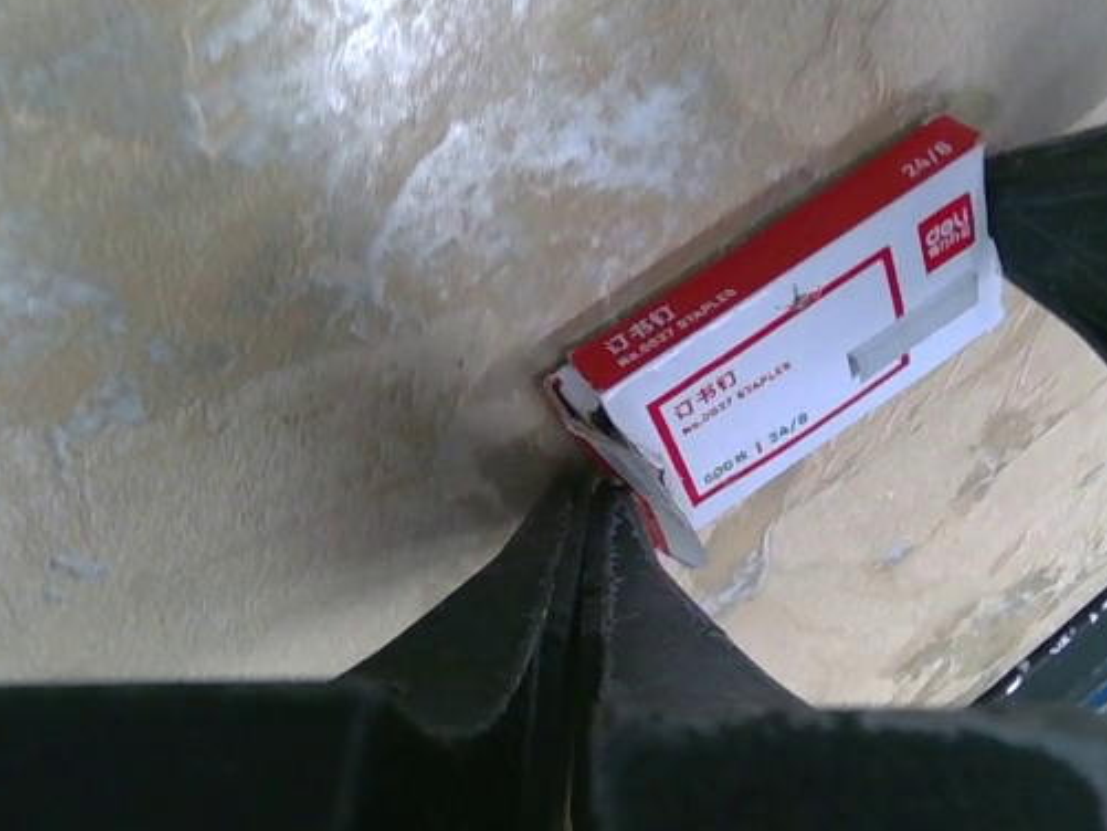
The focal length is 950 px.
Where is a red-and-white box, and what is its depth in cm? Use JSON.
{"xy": [721, 381], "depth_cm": 13.5}
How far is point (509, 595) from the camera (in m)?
0.10
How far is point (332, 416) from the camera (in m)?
0.12
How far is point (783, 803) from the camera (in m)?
0.03
